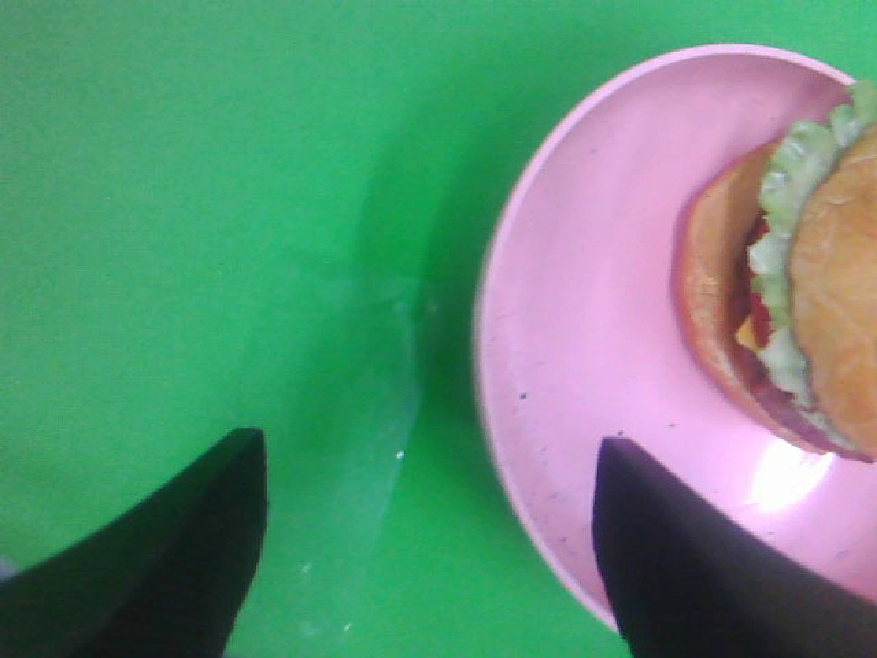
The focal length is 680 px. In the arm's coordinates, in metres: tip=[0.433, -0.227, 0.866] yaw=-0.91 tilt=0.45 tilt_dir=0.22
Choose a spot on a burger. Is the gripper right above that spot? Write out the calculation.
Burger: pixel (809, 288)
Spot straight below the gripper: (368, 414)
Gap right in the picture: about 0.123 m
Gap up in the picture: about 0.040 m
Picture right, in the arm's axes = (cos(yaw), sin(yaw)) = (cos(-0.91), sin(-0.91)) = (0.614, -0.790)
Picture up, in the arm's axes = (-sin(yaw), cos(yaw)) = (0.790, 0.614)
Move = gap right * picture right + gap up * picture up = 0.123 * (0.614, -0.790) + 0.040 * (0.790, 0.614) = (0.107, -0.073) m
New position = tip + move = (0.433, -0.227) + (0.107, -0.073) = (0.540, -0.300) m
Distance to move = sqrt(0.107^2 + (-0.073)^2) = 0.130 m
Lined up (within 0.02 m)? 0.130 >= 0.02, so no
